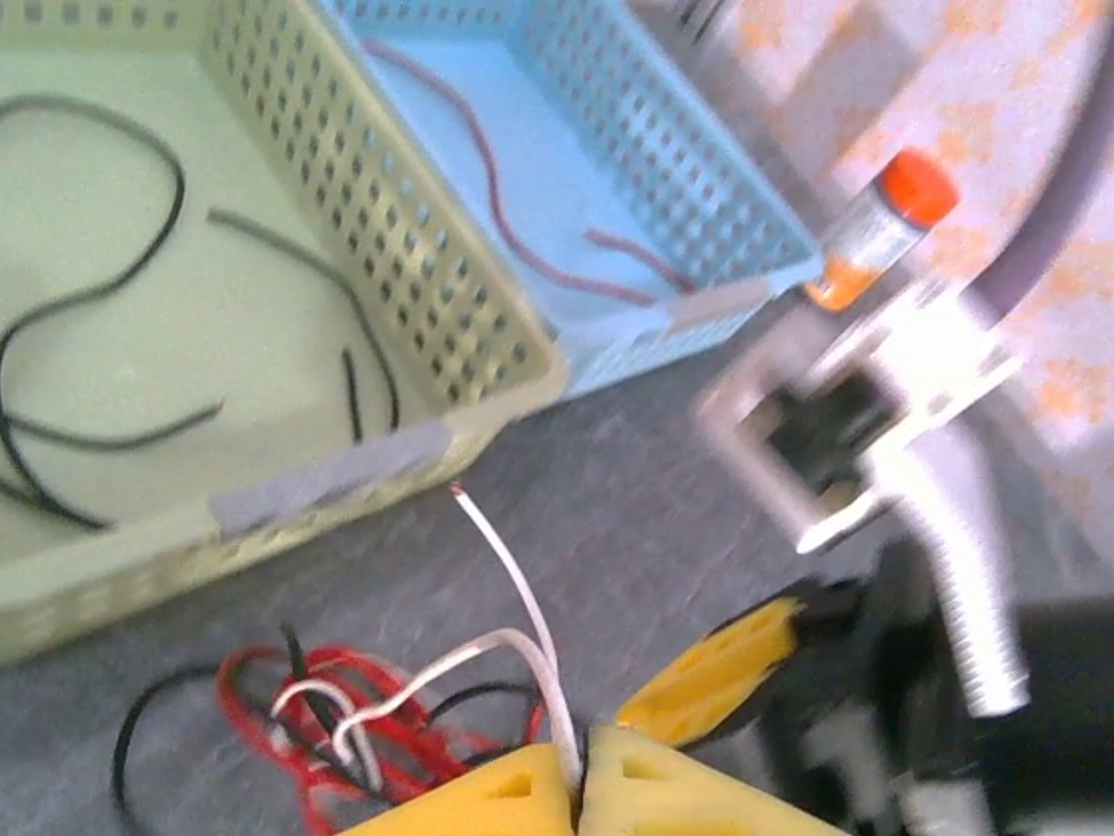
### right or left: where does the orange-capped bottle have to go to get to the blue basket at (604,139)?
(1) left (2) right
1

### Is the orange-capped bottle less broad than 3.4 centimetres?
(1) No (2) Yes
1

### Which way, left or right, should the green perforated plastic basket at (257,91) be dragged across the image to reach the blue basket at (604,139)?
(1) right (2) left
1

